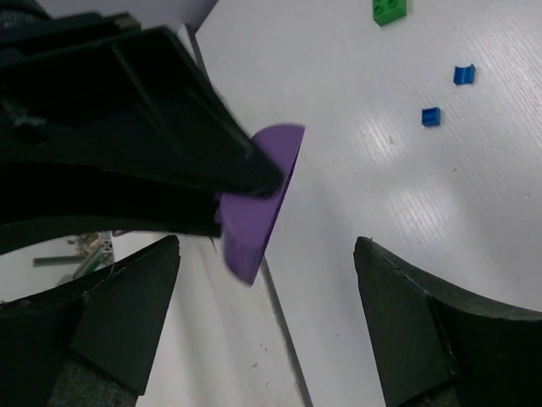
Prompt: Say how far the tool tip is from the green brick at pixel (386,12). Tell me briefly.
Response: Distance is 0.339 m.

